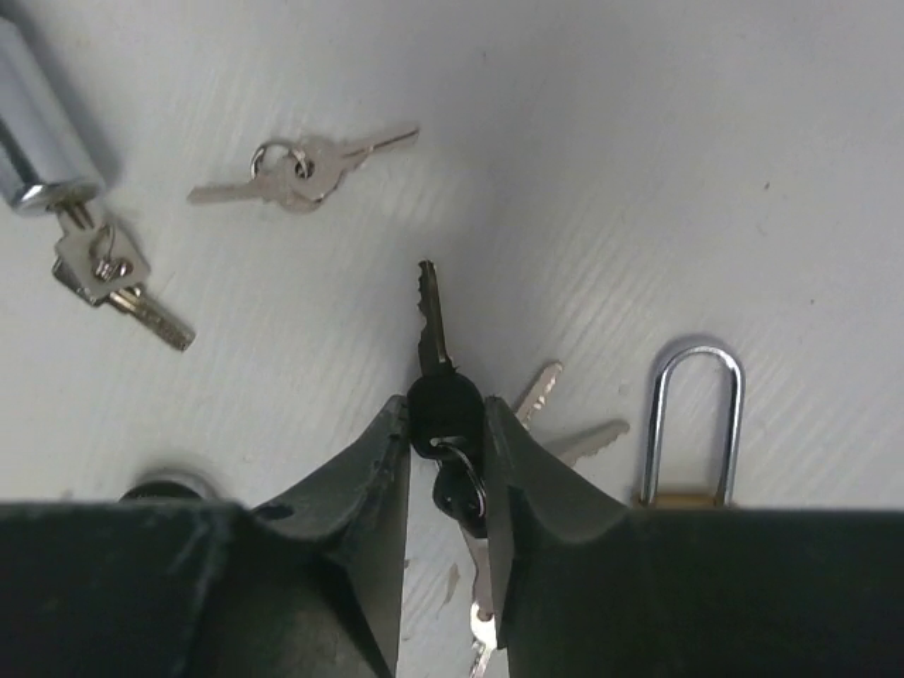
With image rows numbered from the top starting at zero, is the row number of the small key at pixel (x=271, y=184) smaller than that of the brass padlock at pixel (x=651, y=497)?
Yes.

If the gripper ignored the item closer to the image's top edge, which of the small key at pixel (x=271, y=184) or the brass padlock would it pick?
The brass padlock.

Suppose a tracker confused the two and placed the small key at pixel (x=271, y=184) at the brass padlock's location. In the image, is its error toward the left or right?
Right.

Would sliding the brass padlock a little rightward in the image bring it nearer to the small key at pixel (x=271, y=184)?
No.

